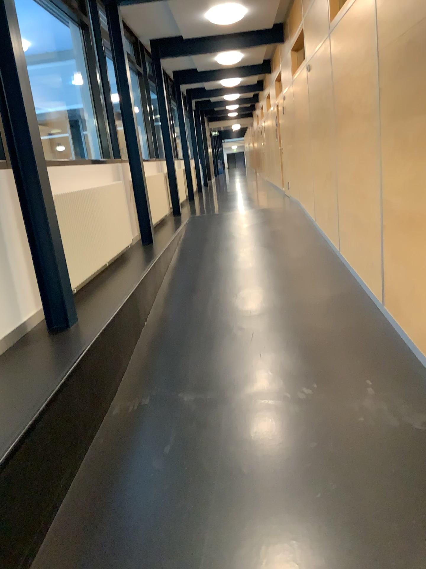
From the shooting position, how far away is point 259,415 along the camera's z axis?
2701 mm

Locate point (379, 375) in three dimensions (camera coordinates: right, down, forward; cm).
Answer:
(106, 62, 299)

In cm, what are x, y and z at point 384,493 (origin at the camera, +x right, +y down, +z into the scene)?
(73, 91, 200)

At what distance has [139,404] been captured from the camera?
299cm

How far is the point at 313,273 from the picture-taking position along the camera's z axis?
16.2 ft

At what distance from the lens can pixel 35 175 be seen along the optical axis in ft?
9.53

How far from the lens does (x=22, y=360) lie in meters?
2.63

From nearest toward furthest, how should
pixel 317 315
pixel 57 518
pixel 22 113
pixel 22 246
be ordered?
1. pixel 57 518
2. pixel 22 113
3. pixel 22 246
4. pixel 317 315

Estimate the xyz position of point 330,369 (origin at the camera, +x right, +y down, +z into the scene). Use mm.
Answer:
(788, 602, 3133)

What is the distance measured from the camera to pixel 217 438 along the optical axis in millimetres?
2539

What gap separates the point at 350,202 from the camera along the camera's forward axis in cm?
451

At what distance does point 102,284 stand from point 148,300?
46 cm

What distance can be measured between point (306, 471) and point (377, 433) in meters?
0.48

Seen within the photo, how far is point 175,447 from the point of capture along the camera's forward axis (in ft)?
8.22

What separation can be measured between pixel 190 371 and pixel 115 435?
81 cm

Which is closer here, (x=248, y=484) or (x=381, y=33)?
(x=248, y=484)

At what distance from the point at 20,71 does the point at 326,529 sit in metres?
2.93

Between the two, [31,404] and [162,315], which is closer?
[31,404]

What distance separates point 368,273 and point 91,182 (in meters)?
2.80

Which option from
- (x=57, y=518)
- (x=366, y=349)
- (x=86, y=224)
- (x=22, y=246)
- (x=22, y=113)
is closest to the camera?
(x=57, y=518)

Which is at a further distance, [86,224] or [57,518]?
[86,224]

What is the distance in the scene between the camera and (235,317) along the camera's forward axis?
4.11m

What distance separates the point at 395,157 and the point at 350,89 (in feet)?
3.95
